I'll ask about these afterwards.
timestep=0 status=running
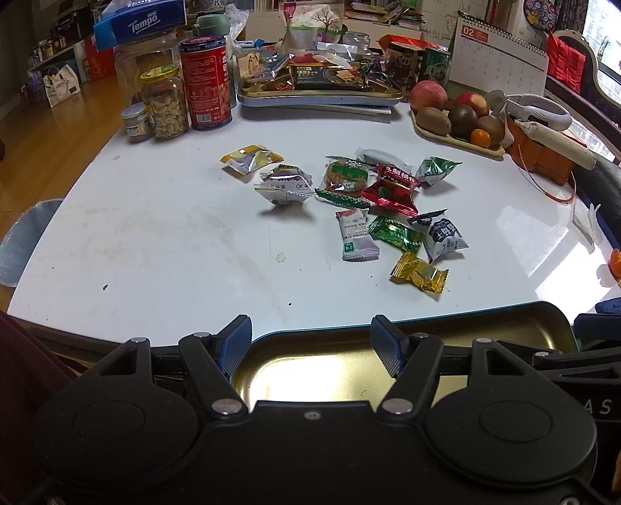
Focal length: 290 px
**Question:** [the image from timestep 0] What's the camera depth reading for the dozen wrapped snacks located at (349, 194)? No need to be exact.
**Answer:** 13 inches

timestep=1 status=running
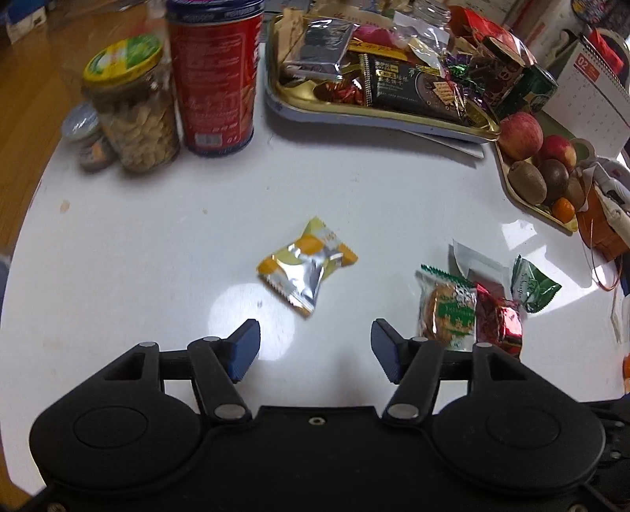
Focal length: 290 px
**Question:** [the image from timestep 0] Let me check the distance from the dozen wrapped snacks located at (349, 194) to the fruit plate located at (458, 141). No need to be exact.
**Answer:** 11 inches

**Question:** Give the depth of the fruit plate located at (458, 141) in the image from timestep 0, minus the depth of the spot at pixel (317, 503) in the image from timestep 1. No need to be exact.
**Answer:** 16 inches

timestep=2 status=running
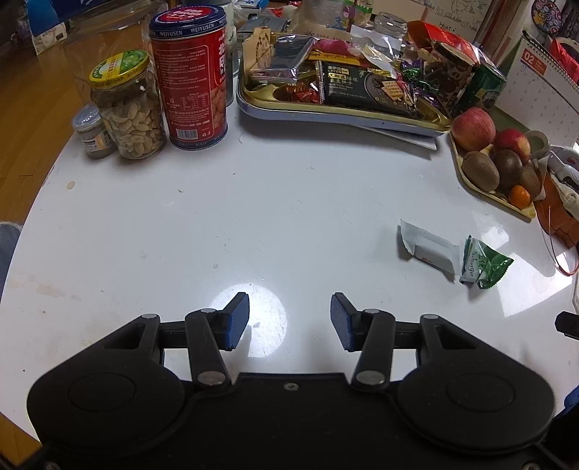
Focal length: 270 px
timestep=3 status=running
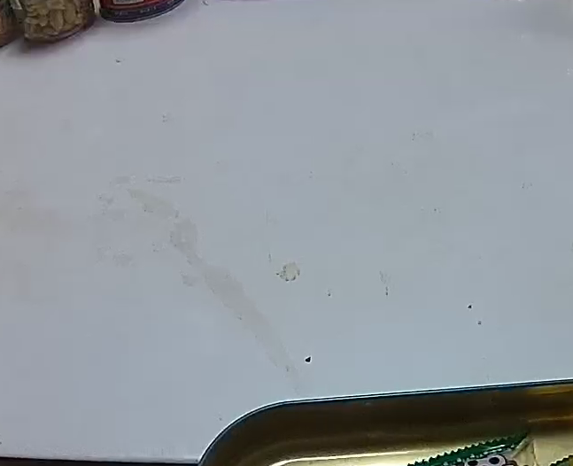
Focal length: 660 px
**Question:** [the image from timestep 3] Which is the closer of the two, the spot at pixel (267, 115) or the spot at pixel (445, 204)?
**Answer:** the spot at pixel (445, 204)

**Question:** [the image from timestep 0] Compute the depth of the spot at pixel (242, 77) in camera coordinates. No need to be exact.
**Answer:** 17 inches

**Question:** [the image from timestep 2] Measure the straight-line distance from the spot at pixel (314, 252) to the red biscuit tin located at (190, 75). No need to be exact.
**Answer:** 8 inches

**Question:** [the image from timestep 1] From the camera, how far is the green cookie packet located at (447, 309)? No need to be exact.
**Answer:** 9 inches

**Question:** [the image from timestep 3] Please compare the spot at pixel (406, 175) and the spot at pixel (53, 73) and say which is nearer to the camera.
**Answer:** the spot at pixel (406, 175)

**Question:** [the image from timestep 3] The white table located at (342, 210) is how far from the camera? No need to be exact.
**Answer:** 14 inches

